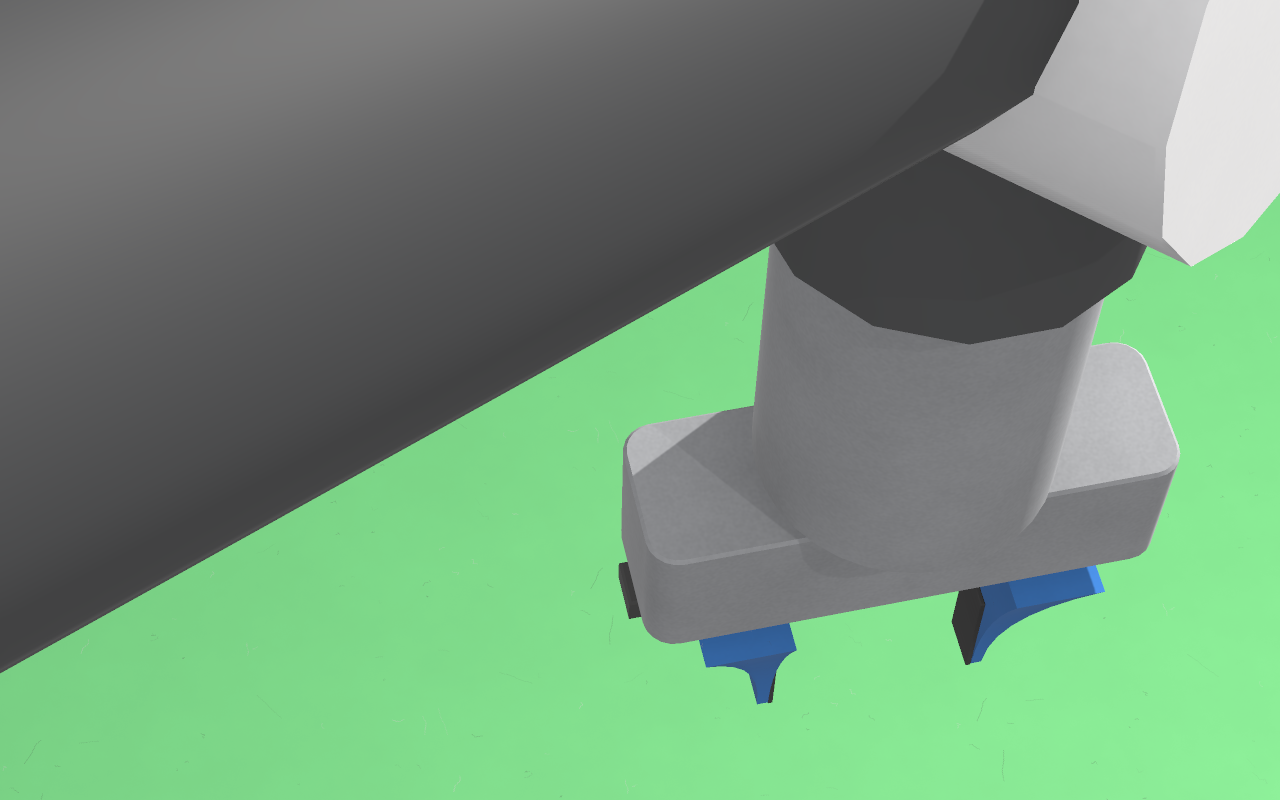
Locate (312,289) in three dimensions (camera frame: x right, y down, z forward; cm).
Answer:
(-2.6, -0.9, 21.2)

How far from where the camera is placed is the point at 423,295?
223 millimetres

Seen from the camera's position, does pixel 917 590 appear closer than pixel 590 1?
No

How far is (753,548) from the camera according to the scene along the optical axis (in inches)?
18.02

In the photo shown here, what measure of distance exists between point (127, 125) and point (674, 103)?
0.06m

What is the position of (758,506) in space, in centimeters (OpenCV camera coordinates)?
(2.0, 1.8, 46.2)

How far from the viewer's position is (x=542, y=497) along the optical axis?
76.74 inches

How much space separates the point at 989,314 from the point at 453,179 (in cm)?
17.1

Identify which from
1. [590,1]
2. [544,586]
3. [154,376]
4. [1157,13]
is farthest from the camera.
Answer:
[544,586]

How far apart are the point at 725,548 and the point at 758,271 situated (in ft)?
5.42

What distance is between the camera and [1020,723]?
1816 mm

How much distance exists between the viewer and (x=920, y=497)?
0.43m

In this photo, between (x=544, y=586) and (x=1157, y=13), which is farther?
(x=544, y=586)

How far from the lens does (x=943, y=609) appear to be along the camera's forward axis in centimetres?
188.1

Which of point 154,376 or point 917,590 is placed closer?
point 154,376

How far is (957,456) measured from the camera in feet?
1.38

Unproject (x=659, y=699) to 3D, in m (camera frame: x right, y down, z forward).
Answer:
(0.013, 0.202, 1.829)

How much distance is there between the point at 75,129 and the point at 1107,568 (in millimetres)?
1754

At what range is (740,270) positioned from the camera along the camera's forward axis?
210.4cm

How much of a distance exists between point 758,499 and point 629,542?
0.03m

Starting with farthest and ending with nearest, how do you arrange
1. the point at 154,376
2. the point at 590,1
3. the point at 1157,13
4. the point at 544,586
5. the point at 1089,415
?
1. the point at 544,586
2. the point at 1089,415
3. the point at 1157,13
4. the point at 590,1
5. the point at 154,376

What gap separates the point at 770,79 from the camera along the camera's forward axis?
0.26 metres

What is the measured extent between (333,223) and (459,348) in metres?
0.02
